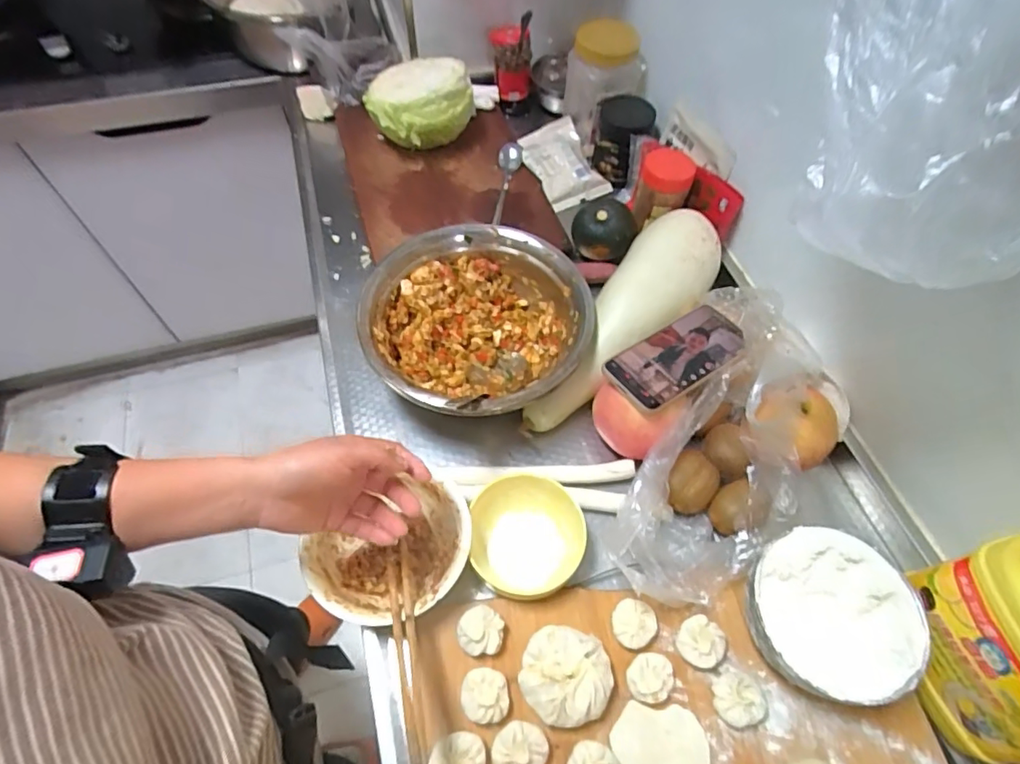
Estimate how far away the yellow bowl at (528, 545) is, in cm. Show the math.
Opposite edges: (528, 475), (528, 600)
Physical size across the view: about 12.2 cm
Size in pixels = 600 - 475 = 125 px
Focal length: about 540 px
Distance = focal length * physical size / size in pixels = 540 * 12.2 / 125 = 52.7 cm
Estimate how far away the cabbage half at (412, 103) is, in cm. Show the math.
Opposite edges: (363, 103), (475, 103)
Physical size across the view: about 16.8 cm
Size in pixels = 475 - 363 = 112 px
Distance = focal length * physical size / size in pixels = 540 * 16.8 / 112 = 81.0 cm
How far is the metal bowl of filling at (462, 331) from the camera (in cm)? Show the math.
Opposite edges: (356, 320), (596, 320)
Physical size across the view: about 27.7 cm
Size in pixels = 596 - 356 = 240 px
Distance = focal length * physical size / size in pixels = 540 * 27.7 / 240 = 62.3 cm
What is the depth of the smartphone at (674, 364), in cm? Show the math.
Opposite edges: (621, 391), (735, 324)
Physical size across the view: about 13.9 cm
Size in pixels = sqrt((735 - 621)^2 + (391 - 324)^2) = 132 px
Distance = focal length * physical size / size in pixels = 540 * 13.9 / 132 = 56.9 cm
